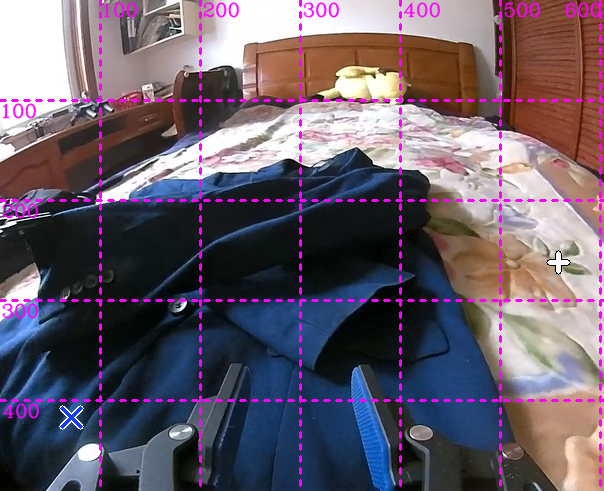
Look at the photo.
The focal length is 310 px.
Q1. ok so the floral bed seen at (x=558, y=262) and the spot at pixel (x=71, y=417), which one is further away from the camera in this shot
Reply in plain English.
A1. The floral bed seen at (x=558, y=262) is further.

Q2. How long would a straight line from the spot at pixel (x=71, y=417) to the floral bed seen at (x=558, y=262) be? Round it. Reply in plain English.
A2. My estimate is 0.52 m.

